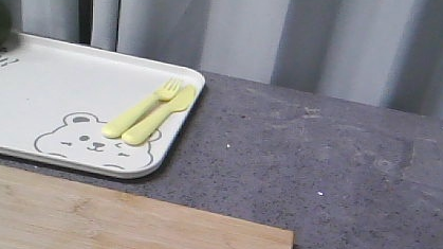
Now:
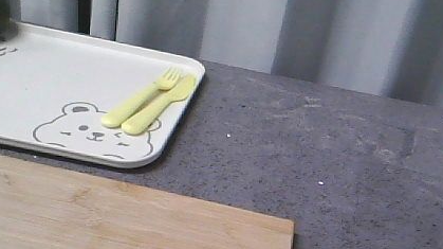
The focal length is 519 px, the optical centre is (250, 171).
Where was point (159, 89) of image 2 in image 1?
[159, 100]
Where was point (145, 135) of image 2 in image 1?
[145, 145]
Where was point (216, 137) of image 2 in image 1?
[215, 147]
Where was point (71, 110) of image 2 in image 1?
[72, 121]
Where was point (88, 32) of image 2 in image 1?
[89, 42]
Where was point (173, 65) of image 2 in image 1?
[174, 75]
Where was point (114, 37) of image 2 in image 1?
[115, 48]
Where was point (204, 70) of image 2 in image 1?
[204, 80]
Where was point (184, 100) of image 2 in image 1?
[184, 110]
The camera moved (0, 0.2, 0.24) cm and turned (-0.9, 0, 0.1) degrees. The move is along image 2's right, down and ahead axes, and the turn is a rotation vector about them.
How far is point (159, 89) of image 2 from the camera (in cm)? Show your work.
Same point in image 1: (159, 100)
Lens distortion: small
Without the rotation = (159, 100) rotated by (0.9, 0, -0.1) degrees = (159, 92)
Disparity in y = 92 - 89 = 3 px, too small to triangulate
Depth by eye ≈ 61.7 cm
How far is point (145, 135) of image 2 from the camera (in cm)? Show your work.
Same point in image 1: (145, 145)
Lens distortion: small
Without the rotation = (145, 145) rotated by (0.9, 0, -0.1) degrees = (145, 137)
Disparity in y = 137 - 135 = 2 px, too small to triangulate
Depth by eye ≈ 53.5 cm
